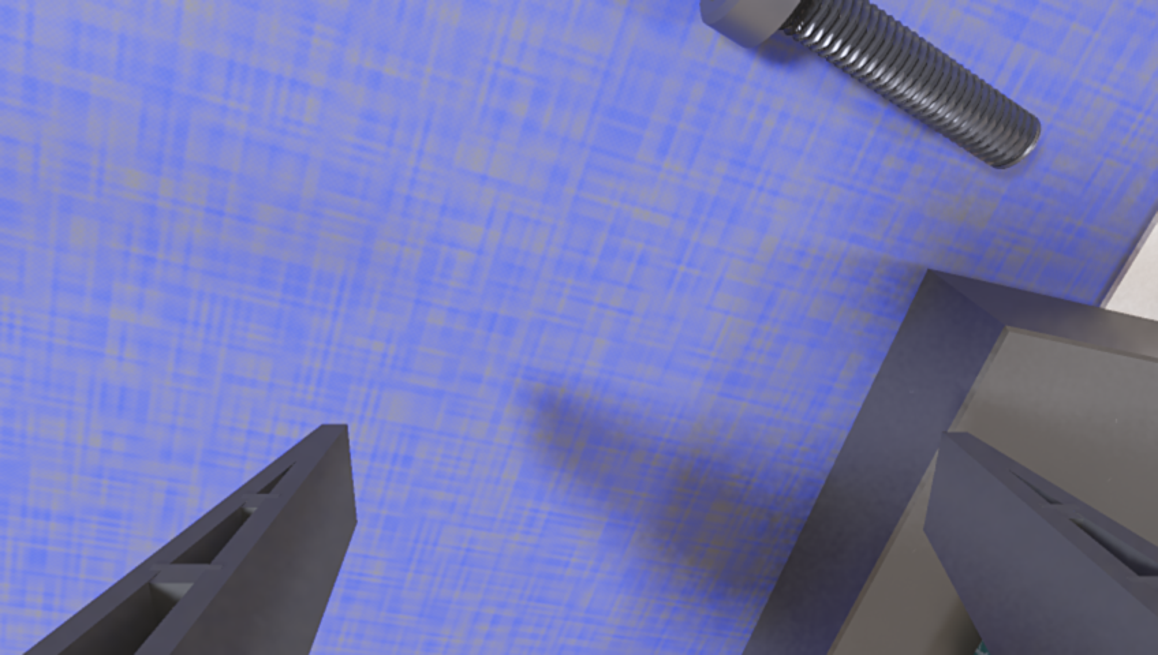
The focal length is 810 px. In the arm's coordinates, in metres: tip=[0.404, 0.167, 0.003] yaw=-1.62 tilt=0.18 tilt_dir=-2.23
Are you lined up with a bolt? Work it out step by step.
Bolt: pixel (891, 68)
Spot straight below the gripper: (587, 315)
Error right in the picture ~ 0.051 m
Error up in the picture ~ 0.053 m
Picture right, in the arm's axes = (cos(yaw), sin(yaw)) = (cos(-1.62), sin(-1.62)) = (-0.049, -0.999)
Picture up, in the arm's axes = (-sin(yaw), cos(yaw)) = (0.999, -0.049)
Move = error right * picture right + error up * picture up = 0.051 * (-0.049, -0.999) + 0.053 * (0.999, -0.049) = (0.050, -0.054) m
New position = tip + move = (0.404, 0.167) + (0.050, -0.054) = (0.454, 0.113) m
Distance to move = sqrt(0.050**2 + (-0.054)**2) = 0.074 m
Lined up (within 0.02 m)? 0.074 >= 0.02, so no
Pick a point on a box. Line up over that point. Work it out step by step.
Box: pixel (997, 389)
Spot straight below the gripper: (587, 315)
Error right in the picture ~ 0.076 m
Error up in the picture ~ -0.005 m
Picture right, in the arm's axes = (cos(yaw), sin(yaw)) = (cos(-1.62), sin(-1.62)) = (-0.049, -0.999)
Picture up, in the arm's axes = (-sin(yaw), cos(yaw)) = (0.999, -0.049)
Move = error right * picture right + error up * picture up = 0.076 * (-0.049, -0.999) + (-0.005) * (0.999, -0.049) = (-0.009, -0.076) m
New position = tip + move = (0.404, 0.167) + (-0.009, -0.076) = (0.395, 0.091) m
Distance to move = sqrt((-0.009)**2 + (-0.076)**2) = 0.077 m
Already lined up (within 0.02 m)? 0.077 >= 0.02, so no
